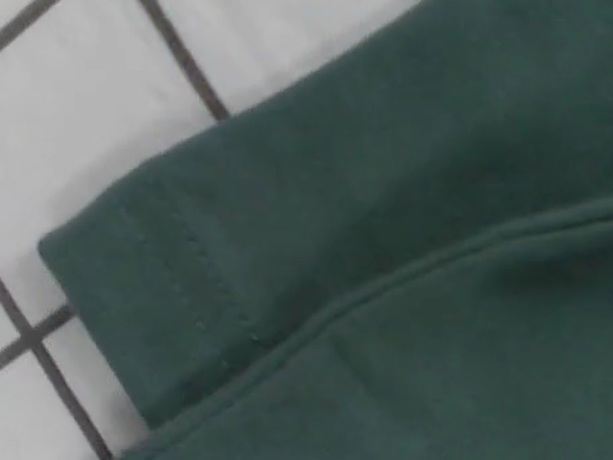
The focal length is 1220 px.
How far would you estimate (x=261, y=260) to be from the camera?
0.566 feet

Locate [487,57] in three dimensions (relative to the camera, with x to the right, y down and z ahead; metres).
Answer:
(0.023, -0.022, 0.158)

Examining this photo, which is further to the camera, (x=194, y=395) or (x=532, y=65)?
(x=194, y=395)

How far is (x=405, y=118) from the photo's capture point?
0.164 m

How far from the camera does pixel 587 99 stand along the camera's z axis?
0.500ft

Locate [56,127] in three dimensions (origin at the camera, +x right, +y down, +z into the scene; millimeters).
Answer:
(-37, -15, 184)

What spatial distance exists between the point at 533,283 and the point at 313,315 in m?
0.032

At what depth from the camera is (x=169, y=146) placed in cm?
17.8

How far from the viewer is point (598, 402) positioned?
15.4 centimetres

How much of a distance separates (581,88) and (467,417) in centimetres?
4.6

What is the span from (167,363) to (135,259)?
16 mm

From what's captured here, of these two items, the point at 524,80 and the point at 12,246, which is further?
the point at 12,246

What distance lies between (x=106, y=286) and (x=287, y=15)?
0.155ft

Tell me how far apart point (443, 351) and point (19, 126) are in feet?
0.241

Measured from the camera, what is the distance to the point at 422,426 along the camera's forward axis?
0.542ft

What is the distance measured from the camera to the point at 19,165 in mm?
187

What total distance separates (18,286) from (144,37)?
0.044 metres

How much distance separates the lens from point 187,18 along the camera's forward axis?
0.574 ft

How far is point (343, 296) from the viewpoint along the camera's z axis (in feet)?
0.553

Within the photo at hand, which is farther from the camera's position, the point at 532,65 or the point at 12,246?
the point at 12,246

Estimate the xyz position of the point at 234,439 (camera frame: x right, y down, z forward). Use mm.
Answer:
(-10, 30, 175)
